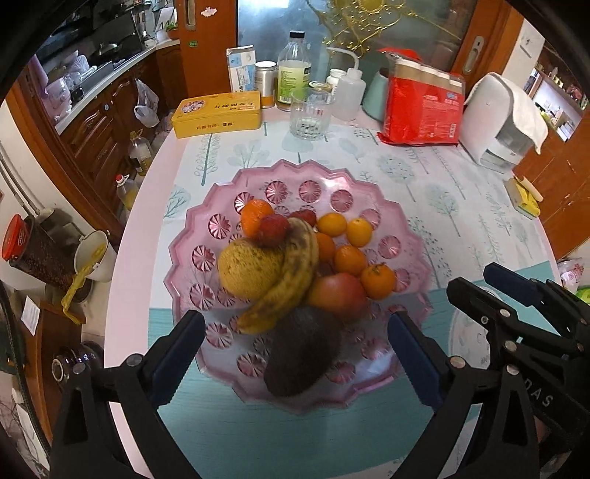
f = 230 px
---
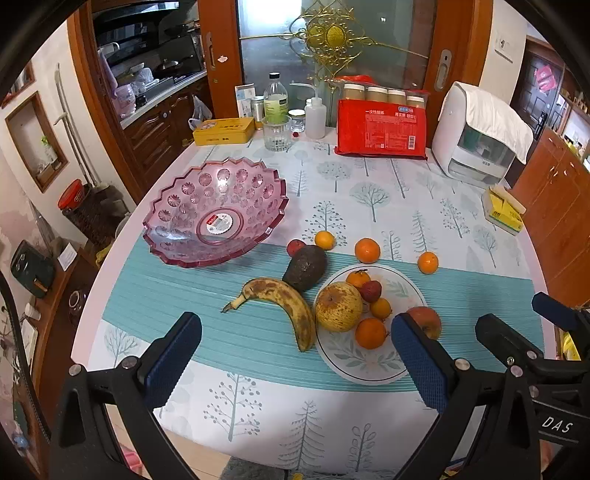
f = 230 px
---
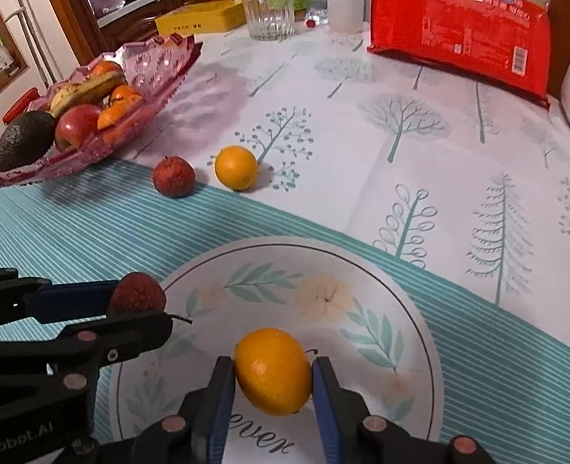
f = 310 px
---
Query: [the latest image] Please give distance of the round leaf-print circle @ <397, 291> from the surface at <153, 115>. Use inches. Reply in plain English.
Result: The vector from the round leaf-print circle @ <397, 291> to the surface at <153, 115> has a length of 9.8 inches.
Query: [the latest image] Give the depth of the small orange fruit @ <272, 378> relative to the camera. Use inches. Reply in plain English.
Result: The camera is separated from the small orange fruit @ <272, 378> by 4.0 inches.
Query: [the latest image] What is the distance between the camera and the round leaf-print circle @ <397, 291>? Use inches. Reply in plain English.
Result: The round leaf-print circle @ <397, 291> lies at roughly 7.2 inches from the camera.
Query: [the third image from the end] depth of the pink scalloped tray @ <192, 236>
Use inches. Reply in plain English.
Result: The range from the camera to the pink scalloped tray @ <192, 236> is 9.1 inches.
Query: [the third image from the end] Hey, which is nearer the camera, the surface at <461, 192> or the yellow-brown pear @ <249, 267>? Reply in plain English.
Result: Between the surface at <461, 192> and the yellow-brown pear @ <249, 267>, the one that comes first in depth is the yellow-brown pear @ <249, 267>.
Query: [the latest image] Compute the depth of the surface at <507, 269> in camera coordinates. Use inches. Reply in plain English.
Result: The surface at <507, 269> appears at a camera distance of 7.3 inches.
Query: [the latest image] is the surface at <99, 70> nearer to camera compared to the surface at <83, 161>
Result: No.
